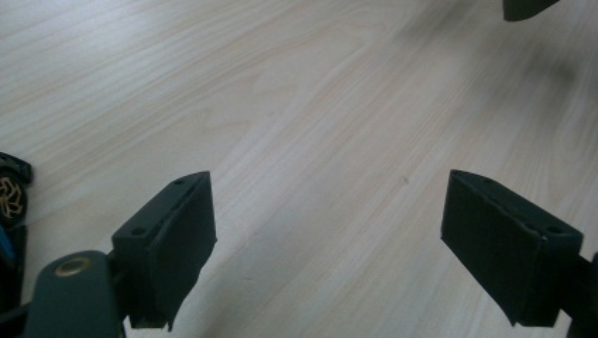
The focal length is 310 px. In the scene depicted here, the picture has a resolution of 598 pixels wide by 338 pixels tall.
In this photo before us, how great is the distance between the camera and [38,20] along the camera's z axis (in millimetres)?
179

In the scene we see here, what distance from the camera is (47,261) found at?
124mm

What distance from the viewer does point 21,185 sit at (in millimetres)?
133

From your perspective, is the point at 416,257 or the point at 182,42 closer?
the point at 416,257

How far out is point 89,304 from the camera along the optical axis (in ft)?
0.158

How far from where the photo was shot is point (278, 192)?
15.8cm

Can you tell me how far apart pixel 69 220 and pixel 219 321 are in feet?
0.260

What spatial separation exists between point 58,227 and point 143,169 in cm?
4.1

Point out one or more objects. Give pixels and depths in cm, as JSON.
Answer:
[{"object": "gold-spoked wheel", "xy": [10, 197], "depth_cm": 12.5}]

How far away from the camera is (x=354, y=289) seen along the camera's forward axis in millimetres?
143

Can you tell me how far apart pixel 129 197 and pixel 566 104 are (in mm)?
312

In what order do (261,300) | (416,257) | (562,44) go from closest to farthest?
1. (261,300)
2. (416,257)
3. (562,44)

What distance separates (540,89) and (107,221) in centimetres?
31.0

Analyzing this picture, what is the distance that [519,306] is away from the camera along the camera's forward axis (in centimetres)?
6.2

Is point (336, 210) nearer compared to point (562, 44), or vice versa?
point (336, 210)

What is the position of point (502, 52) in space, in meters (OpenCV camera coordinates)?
(0.171, -0.098, 0.255)

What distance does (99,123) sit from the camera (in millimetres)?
157

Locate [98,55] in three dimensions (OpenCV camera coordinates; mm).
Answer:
(-117, -66, 176)
